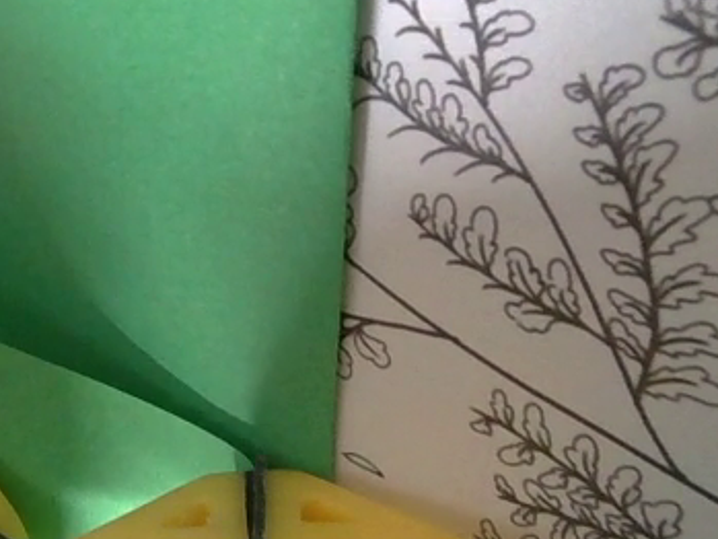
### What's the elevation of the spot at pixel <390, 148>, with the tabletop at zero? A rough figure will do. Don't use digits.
zero millimetres

